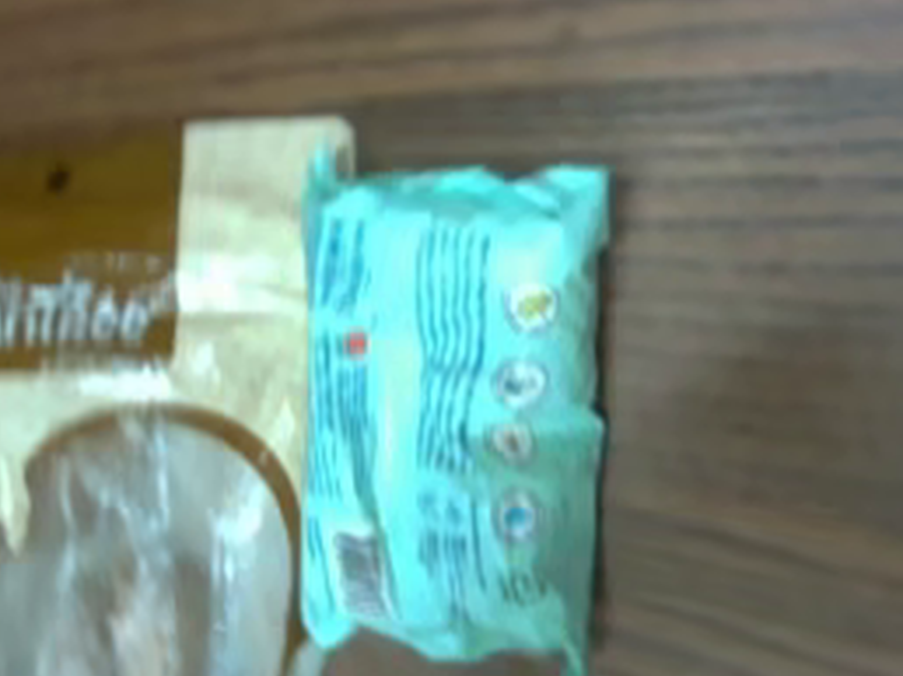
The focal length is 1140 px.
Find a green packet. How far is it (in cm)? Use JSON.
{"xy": [449, 253], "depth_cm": 25.0}
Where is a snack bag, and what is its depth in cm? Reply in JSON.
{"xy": [61, 285], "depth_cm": 28.7}
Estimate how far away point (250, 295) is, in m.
0.286
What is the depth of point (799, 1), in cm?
24.8
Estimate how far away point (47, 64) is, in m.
0.315
